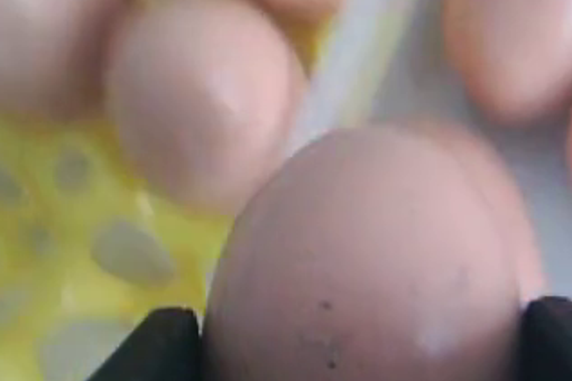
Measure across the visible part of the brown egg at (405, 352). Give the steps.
Actual size ≈ 3.9 cm
Opposite edges: (206, 352), (515, 352)
Size in pixels = 515 − 206 = 309 px
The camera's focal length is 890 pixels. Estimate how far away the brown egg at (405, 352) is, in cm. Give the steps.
Distance from the camera = focal length × actual size / size in pixels = 890 × 3.9 / 309 = 11.2 cm
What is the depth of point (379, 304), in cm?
10.7
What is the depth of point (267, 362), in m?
0.108
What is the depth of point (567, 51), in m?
0.191
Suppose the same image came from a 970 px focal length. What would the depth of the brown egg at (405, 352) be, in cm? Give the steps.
Distance from the camera = focal length × actual size / size in pixels = 970 × 3.9 / 309 = 12.2 cm
